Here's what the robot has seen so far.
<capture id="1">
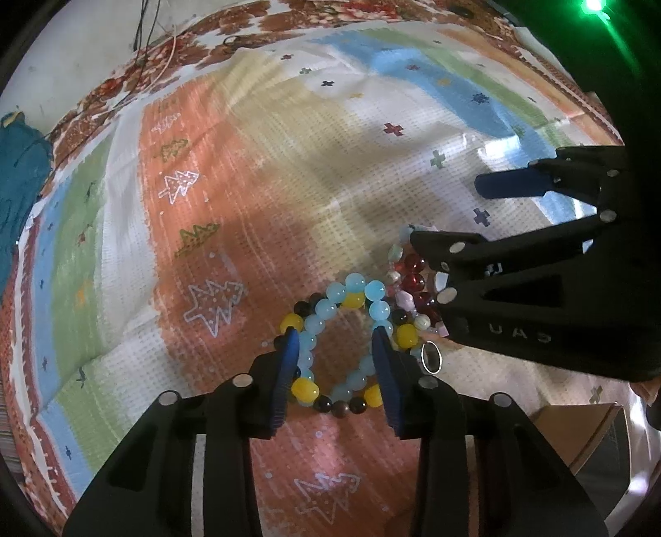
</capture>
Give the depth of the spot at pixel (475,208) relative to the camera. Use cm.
16.7 cm or so.
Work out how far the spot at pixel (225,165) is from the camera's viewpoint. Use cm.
19.7 cm, roughly.
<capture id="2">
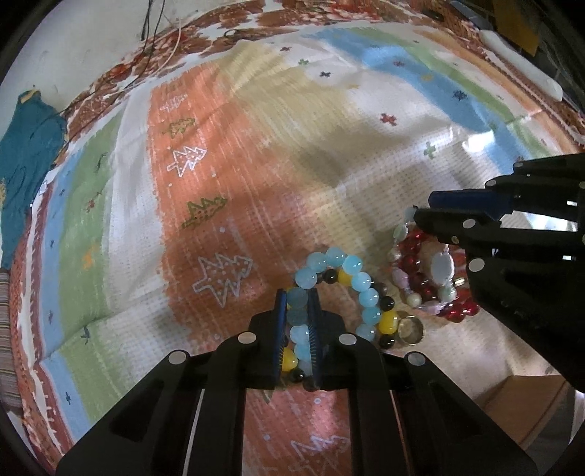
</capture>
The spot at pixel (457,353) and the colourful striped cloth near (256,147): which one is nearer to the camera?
The closer one is the spot at pixel (457,353).
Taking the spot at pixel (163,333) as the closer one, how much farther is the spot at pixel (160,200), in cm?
Around 5.2 cm, I think.
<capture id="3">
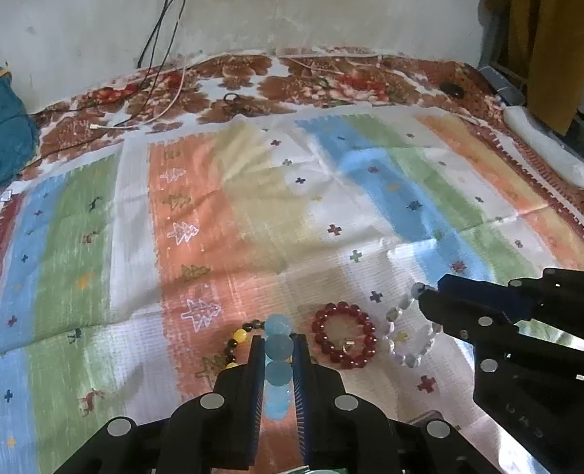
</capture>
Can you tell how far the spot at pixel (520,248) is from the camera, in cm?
Somewhere near 41.6 cm.
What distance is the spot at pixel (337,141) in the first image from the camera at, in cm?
Around 19.5 cm.
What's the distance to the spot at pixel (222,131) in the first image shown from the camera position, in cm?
Around 21.6 cm.
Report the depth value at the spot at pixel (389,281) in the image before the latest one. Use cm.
13.6 cm or so.
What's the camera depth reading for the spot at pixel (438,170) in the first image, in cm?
Approximately 17.7 cm.
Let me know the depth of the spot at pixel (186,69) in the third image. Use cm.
Somewhere near 75.7 cm.
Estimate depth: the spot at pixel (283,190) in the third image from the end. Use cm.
It's 17.8 cm away.
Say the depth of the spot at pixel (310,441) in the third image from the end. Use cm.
Roughly 12.0 cm from the viewpoint.
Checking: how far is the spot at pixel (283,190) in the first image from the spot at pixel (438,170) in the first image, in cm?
Best guess: 12.1 cm.
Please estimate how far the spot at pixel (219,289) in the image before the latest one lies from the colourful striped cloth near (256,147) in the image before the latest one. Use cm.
roughly 12.9 cm
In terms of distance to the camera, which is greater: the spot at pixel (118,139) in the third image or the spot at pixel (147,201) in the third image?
The more distant is the spot at pixel (118,139) in the third image.
